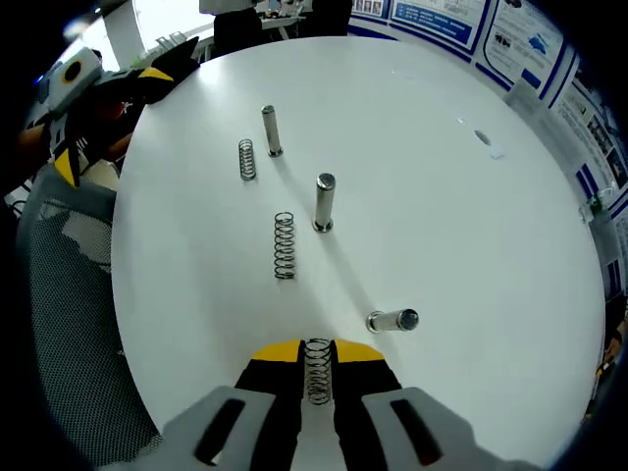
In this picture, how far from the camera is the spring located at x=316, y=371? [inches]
5.0 inches
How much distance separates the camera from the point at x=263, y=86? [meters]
0.274 meters
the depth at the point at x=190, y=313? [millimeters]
140 millimeters
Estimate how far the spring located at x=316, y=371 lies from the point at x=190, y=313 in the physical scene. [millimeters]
109 millimeters
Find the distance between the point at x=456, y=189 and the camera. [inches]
7.7 inches
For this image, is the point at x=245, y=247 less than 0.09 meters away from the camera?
no
